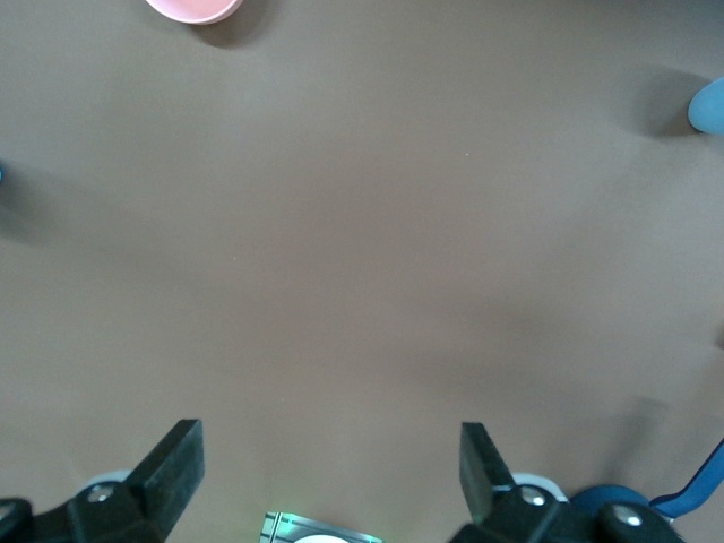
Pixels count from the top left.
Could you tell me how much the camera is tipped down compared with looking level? 75 degrees
